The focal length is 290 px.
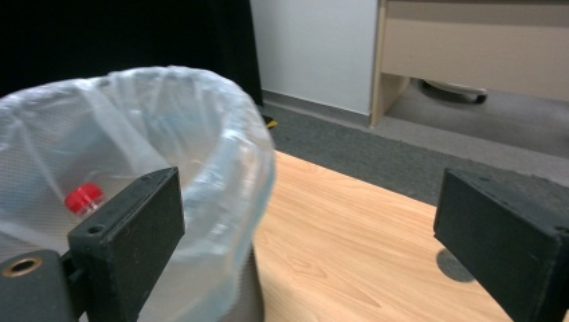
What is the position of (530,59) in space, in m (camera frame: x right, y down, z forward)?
(0.941, -0.386, 1.105)

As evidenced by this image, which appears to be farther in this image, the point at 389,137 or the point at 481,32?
the point at 389,137

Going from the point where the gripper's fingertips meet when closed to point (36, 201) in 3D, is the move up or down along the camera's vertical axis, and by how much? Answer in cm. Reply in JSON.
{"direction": "down", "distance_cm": 3.1}

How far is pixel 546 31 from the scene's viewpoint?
103.6cm

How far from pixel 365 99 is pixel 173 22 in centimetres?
105.4

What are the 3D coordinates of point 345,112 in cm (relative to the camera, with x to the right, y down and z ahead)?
(37.0, -29.2, 175.4)

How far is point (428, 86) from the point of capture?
79.63 inches

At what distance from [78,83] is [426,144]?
158.8 centimetres

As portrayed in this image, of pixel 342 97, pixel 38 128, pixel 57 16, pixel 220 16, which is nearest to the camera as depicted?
pixel 38 128

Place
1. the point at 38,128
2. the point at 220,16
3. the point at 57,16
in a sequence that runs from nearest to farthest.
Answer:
1. the point at 38,128
2. the point at 57,16
3. the point at 220,16

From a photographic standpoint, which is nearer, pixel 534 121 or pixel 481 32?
pixel 481 32

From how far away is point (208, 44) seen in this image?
56.45 inches

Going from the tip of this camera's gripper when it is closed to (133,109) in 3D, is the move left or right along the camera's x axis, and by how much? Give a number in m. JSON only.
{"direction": "left", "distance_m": 0.156}

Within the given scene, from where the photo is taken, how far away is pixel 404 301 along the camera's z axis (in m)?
0.353

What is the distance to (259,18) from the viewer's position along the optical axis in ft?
5.603

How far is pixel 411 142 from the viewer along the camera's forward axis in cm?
156.6

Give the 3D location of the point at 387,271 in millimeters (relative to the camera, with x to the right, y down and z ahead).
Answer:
(136, 147, 384)

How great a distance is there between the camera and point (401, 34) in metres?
1.324

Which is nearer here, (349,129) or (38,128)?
(38,128)

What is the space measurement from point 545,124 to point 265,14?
5.425 ft

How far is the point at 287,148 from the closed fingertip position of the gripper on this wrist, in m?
1.542

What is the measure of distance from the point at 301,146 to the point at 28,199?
1.427 metres

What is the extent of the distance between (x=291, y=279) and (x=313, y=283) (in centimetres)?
2.9

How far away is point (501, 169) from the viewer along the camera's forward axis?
4.412ft

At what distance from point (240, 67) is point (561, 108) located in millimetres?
1828

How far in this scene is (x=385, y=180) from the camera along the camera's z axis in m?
1.373

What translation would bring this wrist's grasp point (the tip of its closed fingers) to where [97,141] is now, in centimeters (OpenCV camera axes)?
(-19.3, -2.5, 17.3)
